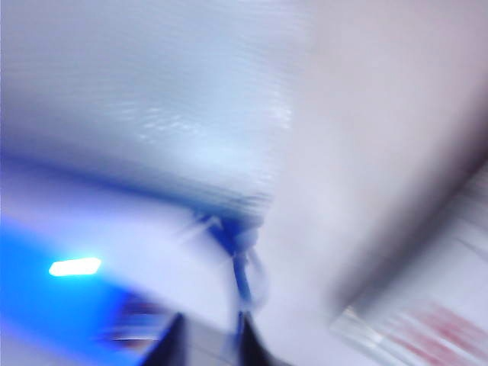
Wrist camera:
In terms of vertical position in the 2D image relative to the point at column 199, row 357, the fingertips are further up.
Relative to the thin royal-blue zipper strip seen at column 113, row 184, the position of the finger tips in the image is lower.
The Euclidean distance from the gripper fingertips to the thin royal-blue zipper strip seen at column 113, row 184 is 118 mm.
